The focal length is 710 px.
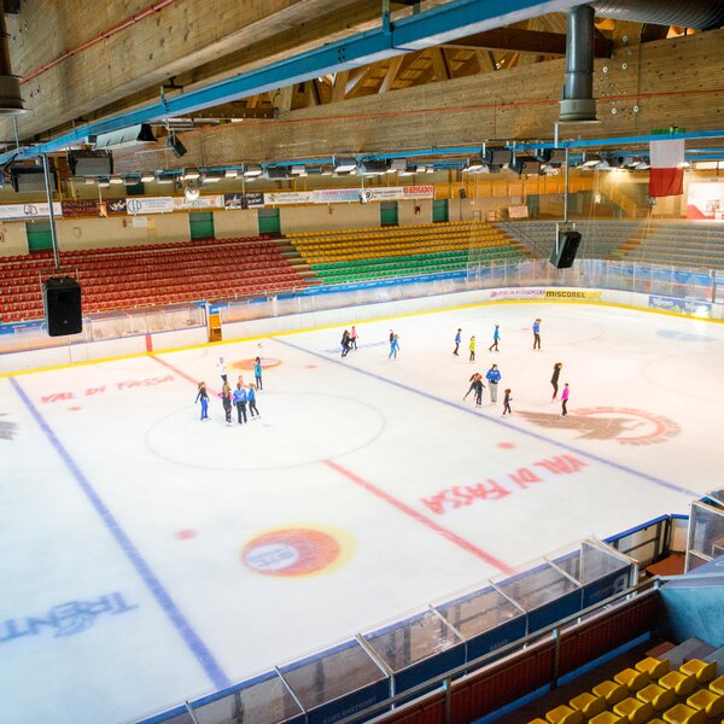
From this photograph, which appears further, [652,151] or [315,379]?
[315,379]

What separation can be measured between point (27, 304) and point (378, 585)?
2045cm

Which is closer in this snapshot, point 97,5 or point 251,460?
point 97,5

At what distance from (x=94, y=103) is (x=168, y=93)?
903 mm

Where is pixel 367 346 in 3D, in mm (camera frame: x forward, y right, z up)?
(23828, 182, 506)

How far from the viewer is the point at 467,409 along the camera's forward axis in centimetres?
1689

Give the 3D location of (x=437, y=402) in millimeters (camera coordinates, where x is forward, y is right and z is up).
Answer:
(17516, 1861, -998)

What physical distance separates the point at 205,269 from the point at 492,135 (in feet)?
72.2

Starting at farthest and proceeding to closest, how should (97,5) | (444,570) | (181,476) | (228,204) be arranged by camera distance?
(228,204) > (181,476) > (444,570) > (97,5)

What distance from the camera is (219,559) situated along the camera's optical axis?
10.4m

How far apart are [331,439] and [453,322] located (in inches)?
534

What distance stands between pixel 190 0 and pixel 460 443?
10.9 meters

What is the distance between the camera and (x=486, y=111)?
411 inches

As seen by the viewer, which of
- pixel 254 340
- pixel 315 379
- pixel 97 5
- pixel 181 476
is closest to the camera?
pixel 97 5

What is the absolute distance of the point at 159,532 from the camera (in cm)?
1123

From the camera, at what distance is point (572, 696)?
6.69 metres

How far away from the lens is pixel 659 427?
15.2 m

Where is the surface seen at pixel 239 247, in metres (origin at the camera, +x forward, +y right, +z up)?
(33.19, -5.73, 5.33)

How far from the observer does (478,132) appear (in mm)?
10594

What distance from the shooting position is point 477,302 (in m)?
31.2

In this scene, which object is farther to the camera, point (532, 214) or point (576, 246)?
point (532, 214)

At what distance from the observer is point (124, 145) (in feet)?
28.8

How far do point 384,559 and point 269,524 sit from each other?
2161 mm
